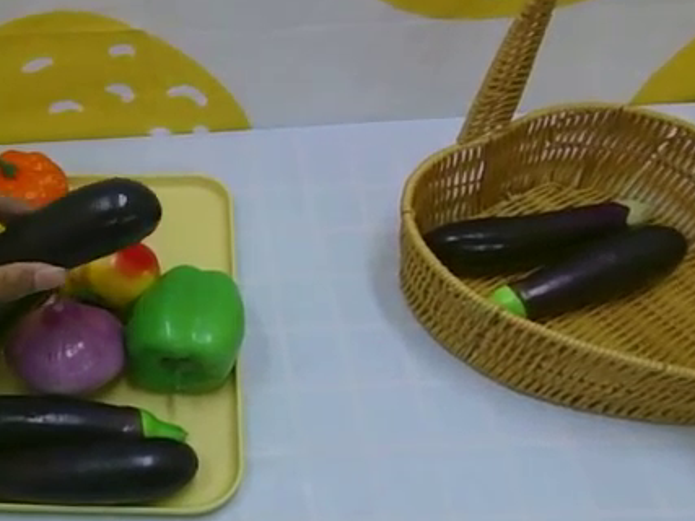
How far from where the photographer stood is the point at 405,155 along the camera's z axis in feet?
2.289

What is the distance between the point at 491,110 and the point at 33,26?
348mm

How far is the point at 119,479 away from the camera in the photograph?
17.22 inches

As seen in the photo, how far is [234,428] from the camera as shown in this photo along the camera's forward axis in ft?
1.577

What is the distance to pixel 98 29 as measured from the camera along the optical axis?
57.4 cm

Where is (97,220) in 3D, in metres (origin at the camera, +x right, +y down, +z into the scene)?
(-0.128, -0.024, 0.376)

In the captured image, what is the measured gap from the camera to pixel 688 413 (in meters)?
0.536

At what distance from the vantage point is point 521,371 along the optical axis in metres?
0.524

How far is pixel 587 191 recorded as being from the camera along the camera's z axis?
2.249 ft

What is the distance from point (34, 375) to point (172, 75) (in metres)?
0.320

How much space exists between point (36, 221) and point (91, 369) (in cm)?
12.8

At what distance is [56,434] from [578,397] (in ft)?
1.080

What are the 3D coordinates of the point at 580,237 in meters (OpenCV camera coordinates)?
(0.164, -0.018, 0.631)

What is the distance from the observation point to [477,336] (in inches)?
20.45

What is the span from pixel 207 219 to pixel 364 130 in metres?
0.196

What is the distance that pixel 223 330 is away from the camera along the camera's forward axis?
0.465m

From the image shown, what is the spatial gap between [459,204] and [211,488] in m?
0.306

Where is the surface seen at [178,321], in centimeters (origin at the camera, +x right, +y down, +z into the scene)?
(-10.2, 4.1, 45.4)
